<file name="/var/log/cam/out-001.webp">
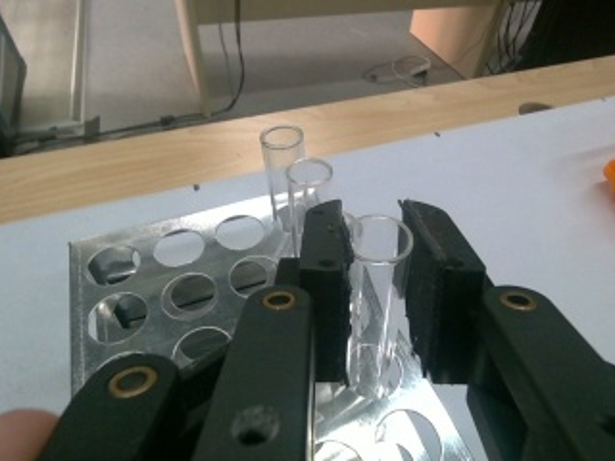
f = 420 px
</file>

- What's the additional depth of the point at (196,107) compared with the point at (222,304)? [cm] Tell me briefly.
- 147.6 cm, approximately.
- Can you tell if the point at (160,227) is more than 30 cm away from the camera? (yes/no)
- No
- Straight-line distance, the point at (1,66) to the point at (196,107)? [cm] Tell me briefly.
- Roughly 60.6 cm in a straight line.
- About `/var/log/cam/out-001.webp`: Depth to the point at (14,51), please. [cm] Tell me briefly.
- Somewhere near 154.4 cm.
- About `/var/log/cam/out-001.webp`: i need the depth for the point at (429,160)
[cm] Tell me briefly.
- Looks like 32.2 cm.
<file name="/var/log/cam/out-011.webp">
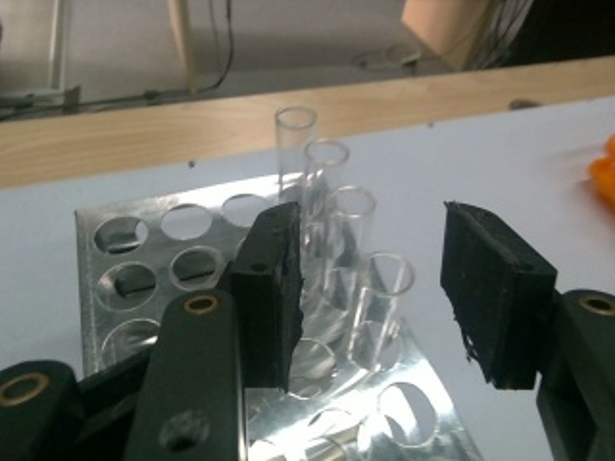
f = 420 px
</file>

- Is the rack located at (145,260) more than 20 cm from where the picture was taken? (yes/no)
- No
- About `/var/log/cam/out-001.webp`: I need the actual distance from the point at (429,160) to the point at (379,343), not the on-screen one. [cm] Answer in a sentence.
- My estimate is 25.0 cm.
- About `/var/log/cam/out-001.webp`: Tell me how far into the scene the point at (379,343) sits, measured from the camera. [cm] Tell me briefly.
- 9.9 cm or so.
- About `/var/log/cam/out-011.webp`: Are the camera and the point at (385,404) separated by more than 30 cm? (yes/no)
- No
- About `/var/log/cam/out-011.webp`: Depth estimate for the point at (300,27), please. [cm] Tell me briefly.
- Maybe 197.2 cm.
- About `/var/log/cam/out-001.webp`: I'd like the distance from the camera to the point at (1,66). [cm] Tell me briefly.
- 136.8 cm.
